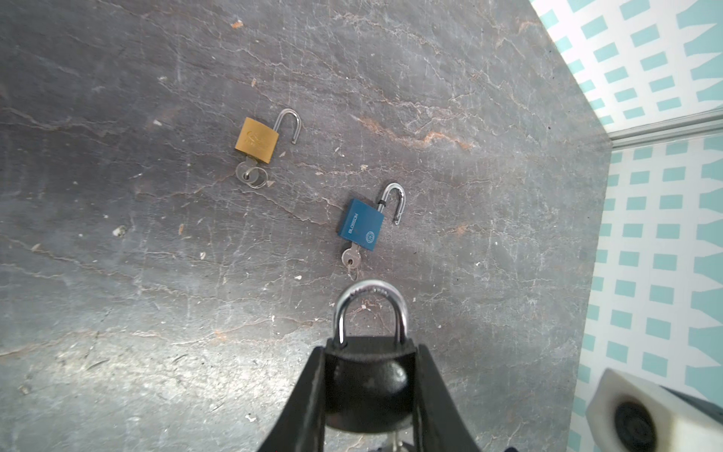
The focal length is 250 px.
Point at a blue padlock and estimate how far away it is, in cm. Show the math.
Location: (360, 225)
Endpoints: (350, 203), (379, 231)
Apparent size = √((379 − 350)² + (231 − 203)²) = 40 px
Physical size ≈ 3.7 cm
Distance from the camera = focal length × physical size / apparent size = 250 × 3.7 / 40 = 23.1 cm
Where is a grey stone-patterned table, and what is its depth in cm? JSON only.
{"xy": [117, 313], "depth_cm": 15.5}
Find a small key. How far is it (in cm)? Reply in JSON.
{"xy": [247, 172], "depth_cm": 18.7}
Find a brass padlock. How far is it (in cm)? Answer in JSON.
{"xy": [256, 141], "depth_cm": 18.7}
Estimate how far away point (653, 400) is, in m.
0.097
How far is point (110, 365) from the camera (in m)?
0.154
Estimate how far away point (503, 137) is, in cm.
36.5
